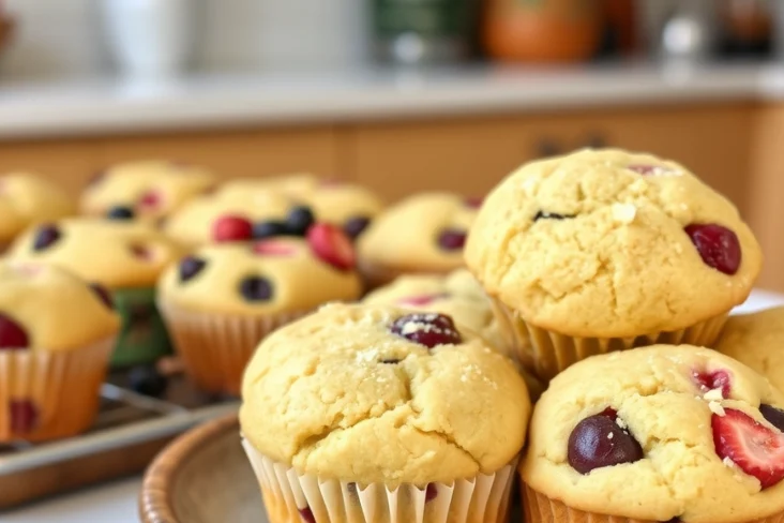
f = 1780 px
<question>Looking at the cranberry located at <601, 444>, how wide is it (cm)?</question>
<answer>I'd say 1.7 cm.</answer>
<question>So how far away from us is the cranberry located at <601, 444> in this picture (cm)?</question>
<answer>Estimated at 44.0 cm.</answer>
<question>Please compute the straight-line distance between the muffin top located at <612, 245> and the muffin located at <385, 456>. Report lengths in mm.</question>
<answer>Roughly 86 mm in a straight line.</answer>
